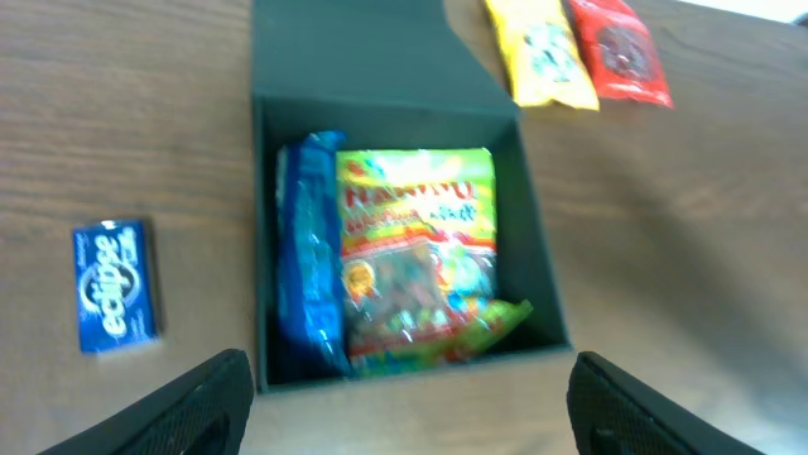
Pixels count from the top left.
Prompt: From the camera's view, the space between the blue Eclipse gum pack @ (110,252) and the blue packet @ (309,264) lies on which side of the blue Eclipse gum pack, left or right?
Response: Right.

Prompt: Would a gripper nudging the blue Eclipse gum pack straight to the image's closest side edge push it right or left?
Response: Left.

